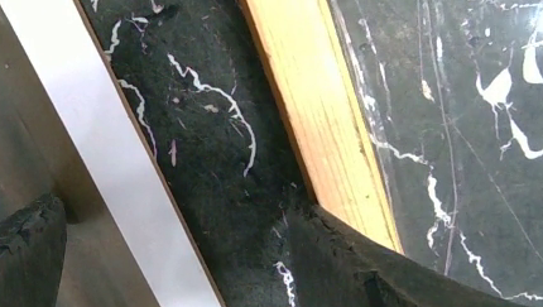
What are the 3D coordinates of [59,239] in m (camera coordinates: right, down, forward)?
(-0.055, 0.023, 0.136)

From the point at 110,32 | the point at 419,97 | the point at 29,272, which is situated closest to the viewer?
the point at 29,272

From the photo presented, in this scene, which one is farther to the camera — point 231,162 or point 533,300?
point 533,300

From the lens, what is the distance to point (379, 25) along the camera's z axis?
14.6 centimetres

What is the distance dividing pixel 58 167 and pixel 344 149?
0.250 ft

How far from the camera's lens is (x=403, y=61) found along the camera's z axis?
0.15 meters

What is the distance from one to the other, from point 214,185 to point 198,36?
42 millimetres

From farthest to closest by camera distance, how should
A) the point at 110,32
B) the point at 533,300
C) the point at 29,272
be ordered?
the point at 533,300, the point at 110,32, the point at 29,272

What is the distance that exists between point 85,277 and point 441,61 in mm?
115

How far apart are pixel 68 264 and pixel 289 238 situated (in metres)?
0.06

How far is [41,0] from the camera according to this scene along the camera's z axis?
12.5cm

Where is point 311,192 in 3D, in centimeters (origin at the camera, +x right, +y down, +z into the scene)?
(1.0, 1.1, 15.5)

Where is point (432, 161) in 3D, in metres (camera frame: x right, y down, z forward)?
(0.044, 0.002, 0.163)

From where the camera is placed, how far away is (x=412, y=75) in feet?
0.50

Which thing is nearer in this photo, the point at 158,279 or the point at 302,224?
the point at 302,224

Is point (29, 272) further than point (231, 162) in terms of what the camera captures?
No

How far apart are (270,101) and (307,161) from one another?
0.061ft

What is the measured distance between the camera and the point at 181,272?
6.22 inches

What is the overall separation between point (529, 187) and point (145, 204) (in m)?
0.11

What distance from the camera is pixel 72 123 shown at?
0.450 feet

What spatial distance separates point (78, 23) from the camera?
12.8cm

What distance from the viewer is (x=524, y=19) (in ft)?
0.50

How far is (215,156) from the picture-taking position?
0.496ft
